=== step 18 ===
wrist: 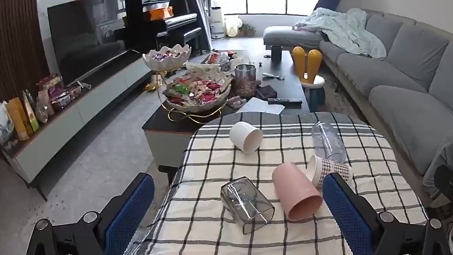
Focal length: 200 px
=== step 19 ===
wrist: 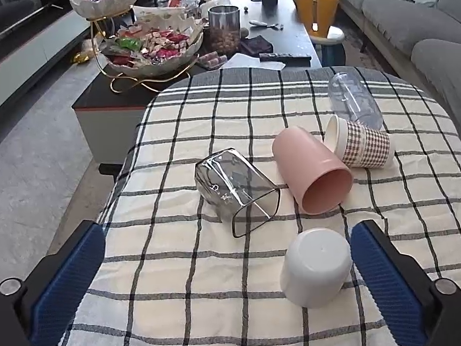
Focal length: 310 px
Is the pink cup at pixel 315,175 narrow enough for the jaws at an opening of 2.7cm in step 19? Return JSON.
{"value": false}
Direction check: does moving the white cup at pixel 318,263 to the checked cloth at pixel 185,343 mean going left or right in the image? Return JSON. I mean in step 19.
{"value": "left"}
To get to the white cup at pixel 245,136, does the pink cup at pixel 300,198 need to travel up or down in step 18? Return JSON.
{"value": "up"}
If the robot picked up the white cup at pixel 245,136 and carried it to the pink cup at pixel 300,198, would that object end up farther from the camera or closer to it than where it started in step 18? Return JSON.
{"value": "closer"}
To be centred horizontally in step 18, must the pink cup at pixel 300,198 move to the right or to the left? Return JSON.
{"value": "left"}
